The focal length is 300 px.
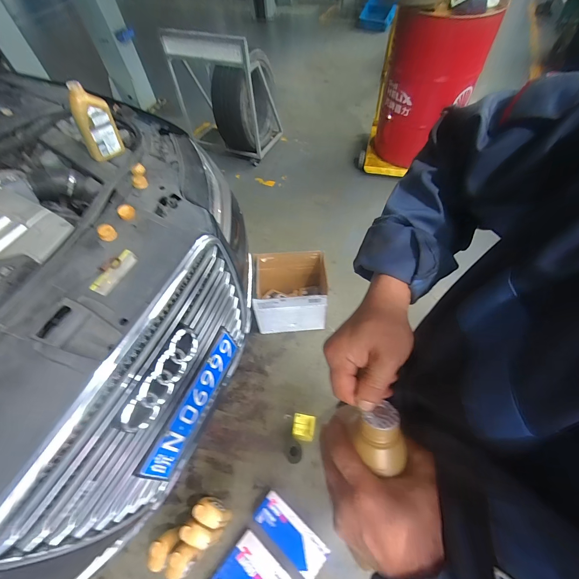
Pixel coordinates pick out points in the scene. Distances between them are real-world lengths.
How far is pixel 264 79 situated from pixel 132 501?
2375 mm

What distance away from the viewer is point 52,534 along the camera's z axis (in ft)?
2.085

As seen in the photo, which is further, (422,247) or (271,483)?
(271,483)

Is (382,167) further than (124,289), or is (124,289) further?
(382,167)

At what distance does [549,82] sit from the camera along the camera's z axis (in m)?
0.260

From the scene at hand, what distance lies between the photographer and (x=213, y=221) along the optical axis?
984mm

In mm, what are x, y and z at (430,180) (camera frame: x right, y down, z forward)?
(150, -116, 321)

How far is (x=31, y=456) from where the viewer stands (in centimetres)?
58.2

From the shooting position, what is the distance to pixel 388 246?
0.315 m

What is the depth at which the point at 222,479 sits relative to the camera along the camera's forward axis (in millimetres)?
1236

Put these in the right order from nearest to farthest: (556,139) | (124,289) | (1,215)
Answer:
1. (556,139)
2. (124,289)
3. (1,215)

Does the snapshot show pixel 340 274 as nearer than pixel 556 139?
No

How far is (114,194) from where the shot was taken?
911 millimetres

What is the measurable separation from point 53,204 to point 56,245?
324 mm

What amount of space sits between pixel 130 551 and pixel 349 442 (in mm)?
1299

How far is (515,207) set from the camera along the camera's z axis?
25.7cm

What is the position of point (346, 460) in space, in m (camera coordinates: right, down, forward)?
(0.055, 0.165, 0.290)

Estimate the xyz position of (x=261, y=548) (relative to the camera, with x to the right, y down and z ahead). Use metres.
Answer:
(-0.101, 0.925, 1.075)

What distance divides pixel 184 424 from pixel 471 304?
861 millimetres

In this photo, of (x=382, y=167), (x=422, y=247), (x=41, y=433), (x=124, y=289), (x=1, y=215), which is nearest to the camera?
(x=422, y=247)

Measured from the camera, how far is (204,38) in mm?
1788

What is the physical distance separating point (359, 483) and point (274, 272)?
1.267 metres

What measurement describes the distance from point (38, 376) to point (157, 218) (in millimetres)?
496
